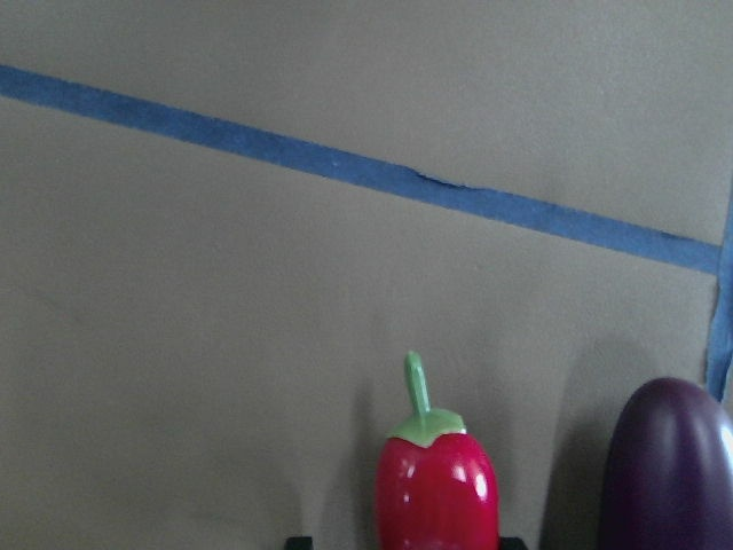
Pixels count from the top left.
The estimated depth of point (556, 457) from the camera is 16.5 centimetres.
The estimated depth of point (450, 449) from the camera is 13.9 centimetres.
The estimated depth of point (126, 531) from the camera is 15.6 centimetres.
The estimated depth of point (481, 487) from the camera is 13.6 centimetres.
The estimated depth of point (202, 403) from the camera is 16.1 centimetres.
